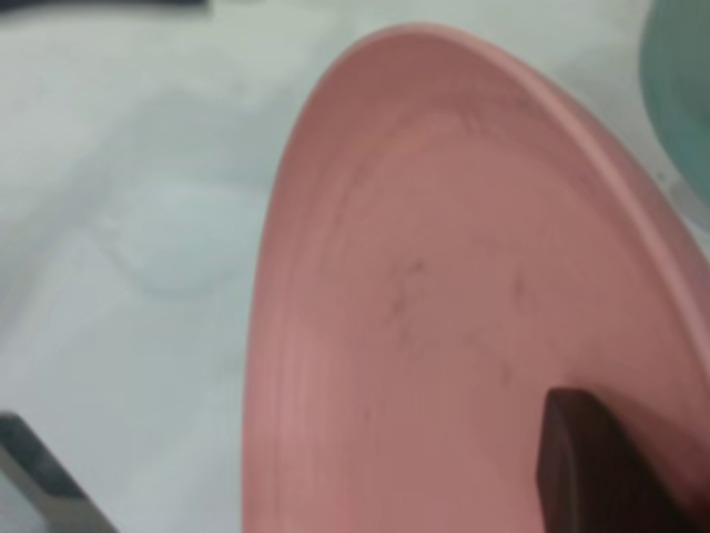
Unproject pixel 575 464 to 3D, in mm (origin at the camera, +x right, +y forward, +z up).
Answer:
(33, 101, -28)

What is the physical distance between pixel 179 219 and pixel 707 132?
31.3 cm

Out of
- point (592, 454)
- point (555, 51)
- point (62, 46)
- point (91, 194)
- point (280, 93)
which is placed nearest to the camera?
point (592, 454)

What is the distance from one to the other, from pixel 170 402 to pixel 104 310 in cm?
9.0

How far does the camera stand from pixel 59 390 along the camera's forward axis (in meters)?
0.434

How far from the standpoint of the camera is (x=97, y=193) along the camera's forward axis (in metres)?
0.489

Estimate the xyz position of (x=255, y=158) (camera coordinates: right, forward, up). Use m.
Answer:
(-0.060, 0.435, 0.074)

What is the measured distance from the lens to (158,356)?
409mm

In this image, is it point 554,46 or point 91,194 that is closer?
point 554,46

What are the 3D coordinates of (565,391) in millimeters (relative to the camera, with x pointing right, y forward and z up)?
(39, 123, -22)

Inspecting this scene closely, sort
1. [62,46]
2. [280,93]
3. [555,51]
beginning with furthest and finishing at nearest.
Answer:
[62,46] → [280,93] → [555,51]

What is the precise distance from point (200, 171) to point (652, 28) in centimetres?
31.1

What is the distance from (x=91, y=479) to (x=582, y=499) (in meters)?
0.366

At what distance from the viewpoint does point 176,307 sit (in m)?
0.418

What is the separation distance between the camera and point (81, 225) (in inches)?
19.04

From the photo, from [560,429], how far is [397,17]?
363 millimetres

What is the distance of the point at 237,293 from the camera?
401mm

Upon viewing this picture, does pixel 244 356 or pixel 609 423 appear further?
pixel 244 356

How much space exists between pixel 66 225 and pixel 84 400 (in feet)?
0.455

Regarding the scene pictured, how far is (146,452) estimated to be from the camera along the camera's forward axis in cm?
38.7

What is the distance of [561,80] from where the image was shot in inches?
14.13

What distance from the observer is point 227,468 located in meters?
0.360

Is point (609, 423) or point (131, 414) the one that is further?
point (131, 414)
